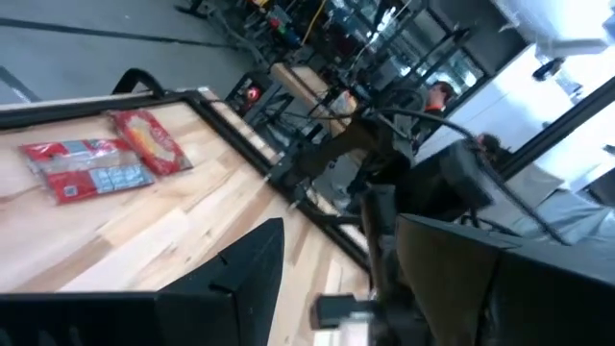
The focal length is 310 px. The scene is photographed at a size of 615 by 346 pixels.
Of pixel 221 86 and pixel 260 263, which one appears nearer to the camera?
pixel 260 263

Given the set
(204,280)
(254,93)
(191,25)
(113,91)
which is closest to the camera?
(204,280)

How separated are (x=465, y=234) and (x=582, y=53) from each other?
5.381m

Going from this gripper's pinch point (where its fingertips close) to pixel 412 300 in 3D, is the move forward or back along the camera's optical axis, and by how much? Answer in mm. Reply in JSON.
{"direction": "forward", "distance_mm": 164}

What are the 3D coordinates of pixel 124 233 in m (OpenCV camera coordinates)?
(-0.274, 0.084, 0.454)

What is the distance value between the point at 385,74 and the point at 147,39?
2696mm

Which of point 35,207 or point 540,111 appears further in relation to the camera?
point 540,111

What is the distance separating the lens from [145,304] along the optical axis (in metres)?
0.036

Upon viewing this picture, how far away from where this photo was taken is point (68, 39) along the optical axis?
2061mm

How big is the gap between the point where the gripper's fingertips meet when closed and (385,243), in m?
0.212

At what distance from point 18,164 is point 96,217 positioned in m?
0.115

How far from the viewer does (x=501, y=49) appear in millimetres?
4557

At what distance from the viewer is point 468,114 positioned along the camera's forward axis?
4.741 m

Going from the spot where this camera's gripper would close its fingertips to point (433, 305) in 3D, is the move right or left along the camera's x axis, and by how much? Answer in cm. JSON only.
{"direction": "right", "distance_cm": 2.1}

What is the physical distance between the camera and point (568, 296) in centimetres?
4.1

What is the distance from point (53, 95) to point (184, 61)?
1.699 metres

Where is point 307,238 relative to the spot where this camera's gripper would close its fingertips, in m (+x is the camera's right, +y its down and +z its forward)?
(-0.016, 0.148, 0.716)

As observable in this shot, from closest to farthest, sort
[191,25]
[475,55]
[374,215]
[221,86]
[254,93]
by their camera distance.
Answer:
[374,215] → [254,93] → [221,86] → [191,25] → [475,55]

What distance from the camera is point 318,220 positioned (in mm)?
909

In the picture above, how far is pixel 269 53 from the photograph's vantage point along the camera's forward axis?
443.0 cm

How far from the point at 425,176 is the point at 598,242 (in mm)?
2526

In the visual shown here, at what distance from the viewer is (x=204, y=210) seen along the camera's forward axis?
612 mm

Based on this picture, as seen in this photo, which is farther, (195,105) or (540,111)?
(540,111)

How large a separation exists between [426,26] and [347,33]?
3.884 feet

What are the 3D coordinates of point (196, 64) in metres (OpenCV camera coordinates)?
(-1.225, -1.194, 3.332)

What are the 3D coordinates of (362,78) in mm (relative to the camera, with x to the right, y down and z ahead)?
(627, -1167, 3720)

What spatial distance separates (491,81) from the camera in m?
4.614
